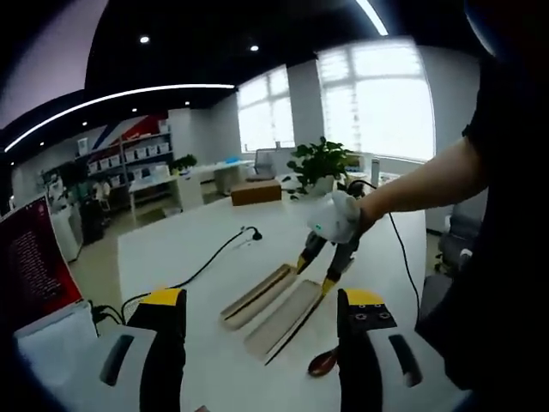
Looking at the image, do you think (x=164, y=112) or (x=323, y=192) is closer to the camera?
(x=323, y=192)

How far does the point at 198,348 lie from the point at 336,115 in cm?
292.0

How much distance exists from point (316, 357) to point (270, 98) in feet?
12.829

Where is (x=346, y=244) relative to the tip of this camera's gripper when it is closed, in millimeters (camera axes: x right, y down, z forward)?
(135, 12, 157)

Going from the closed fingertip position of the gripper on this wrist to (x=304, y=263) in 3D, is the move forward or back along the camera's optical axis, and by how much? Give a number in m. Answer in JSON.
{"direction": "forward", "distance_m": 0.235}

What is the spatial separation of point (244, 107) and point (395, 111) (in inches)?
132.05

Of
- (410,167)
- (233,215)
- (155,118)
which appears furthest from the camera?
(155,118)

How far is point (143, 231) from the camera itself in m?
0.810

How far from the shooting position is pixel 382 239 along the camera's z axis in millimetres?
578

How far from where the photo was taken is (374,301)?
3.26 inches

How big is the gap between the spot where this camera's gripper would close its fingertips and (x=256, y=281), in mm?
376

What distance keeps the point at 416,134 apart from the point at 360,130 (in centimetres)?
83.5

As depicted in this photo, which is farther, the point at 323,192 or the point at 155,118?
the point at 155,118

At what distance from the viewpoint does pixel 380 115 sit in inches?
73.68

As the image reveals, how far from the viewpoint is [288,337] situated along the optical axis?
29.3cm

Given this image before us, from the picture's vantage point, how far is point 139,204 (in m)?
4.013

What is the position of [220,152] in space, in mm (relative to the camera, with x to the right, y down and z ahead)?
(-1419, -1642, 5136)

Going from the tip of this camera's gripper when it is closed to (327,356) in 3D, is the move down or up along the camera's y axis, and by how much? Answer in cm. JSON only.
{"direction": "down", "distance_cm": 21.4}

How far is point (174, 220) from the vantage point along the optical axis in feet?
3.040

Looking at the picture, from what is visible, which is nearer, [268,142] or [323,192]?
[323,192]

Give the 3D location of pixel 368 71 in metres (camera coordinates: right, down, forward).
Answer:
(1.401, -1.895, 1.706)

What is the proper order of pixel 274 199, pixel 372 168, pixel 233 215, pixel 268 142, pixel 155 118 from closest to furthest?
pixel 233 215 → pixel 274 199 → pixel 372 168 → pixel 268 142 → pixel 155 118

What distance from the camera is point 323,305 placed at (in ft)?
1.196

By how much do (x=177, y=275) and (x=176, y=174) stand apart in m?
2.813

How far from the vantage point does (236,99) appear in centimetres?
397.2

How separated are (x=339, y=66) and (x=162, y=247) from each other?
3.058 metres

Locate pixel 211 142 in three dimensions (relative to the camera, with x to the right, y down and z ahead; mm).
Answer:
(-1849, -2091, 5444)
